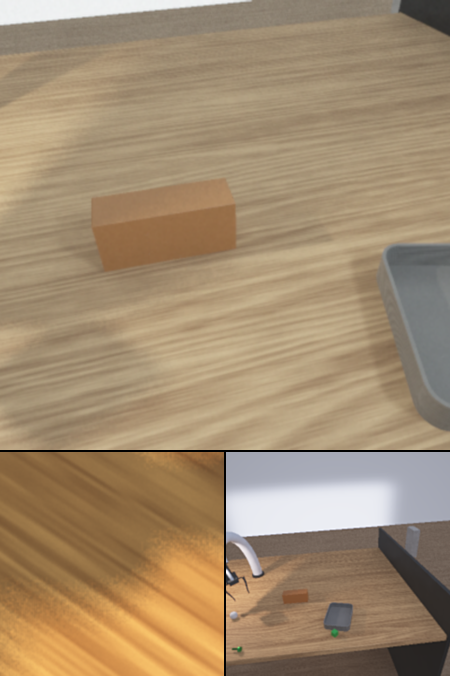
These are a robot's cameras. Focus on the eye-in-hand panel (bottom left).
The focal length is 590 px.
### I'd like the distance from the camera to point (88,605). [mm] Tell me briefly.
Point (88,605) is at a depth of 186 millimetres.

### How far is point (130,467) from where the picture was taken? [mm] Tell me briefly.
The distance between the lens and point (130,467) is 190 millimetres.

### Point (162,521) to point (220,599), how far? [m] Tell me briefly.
Point (162,521) and point (220,599) sit about 0.03 metres from each other.

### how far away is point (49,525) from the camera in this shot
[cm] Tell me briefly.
Point (49,525) is at a depth of 19 centimetres.

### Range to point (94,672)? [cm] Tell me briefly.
In camera coordinates, point (94,672) has a depth of 18 centimetres.

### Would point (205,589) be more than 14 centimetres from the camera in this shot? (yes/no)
yes

